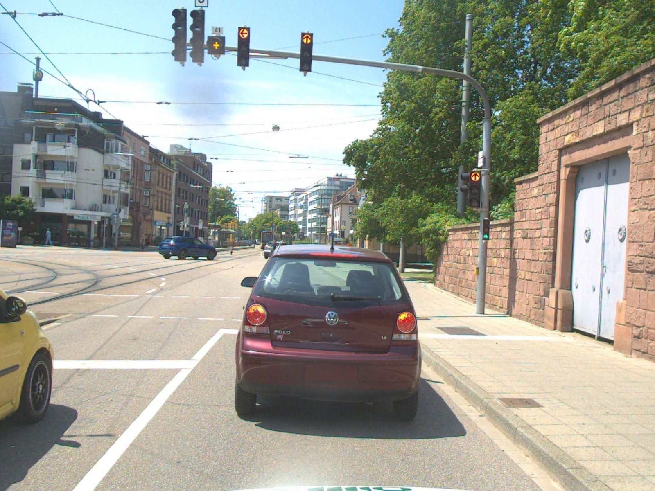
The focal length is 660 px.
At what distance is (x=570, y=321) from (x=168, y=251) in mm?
38975

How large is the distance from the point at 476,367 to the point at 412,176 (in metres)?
22.7

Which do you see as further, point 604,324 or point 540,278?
point 540,278

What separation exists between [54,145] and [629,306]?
68.0 meters

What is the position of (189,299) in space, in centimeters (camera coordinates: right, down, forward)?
(-342, 128, 1637)

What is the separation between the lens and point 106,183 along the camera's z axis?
75.4 m

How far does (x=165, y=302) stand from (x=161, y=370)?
26.5 ft

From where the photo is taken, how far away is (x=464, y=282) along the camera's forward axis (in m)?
19.5

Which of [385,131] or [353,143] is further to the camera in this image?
[353,143]

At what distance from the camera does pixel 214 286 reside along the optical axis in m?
21.4

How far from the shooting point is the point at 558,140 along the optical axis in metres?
12.4

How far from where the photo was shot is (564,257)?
12.2 m

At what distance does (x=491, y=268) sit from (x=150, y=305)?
8.42m

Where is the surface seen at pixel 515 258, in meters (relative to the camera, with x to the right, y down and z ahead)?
(4.21, 0.28, 14.86)

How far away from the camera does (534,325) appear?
12.8 meters

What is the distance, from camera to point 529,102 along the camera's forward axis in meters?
21.3

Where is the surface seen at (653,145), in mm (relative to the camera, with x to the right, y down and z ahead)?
(4460, -1307, 9070)

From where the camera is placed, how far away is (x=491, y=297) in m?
16.7

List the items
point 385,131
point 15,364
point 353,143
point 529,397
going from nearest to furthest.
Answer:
1. point 15,364
2. point 529,397
3. point 385,131
4. point 353,143

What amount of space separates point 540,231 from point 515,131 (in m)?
9.50

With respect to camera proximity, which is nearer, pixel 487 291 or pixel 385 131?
pixel 487 291

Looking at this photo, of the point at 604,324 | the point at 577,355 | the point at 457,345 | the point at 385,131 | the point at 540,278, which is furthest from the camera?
the point at 385,131

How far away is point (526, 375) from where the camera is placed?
737 centimetres
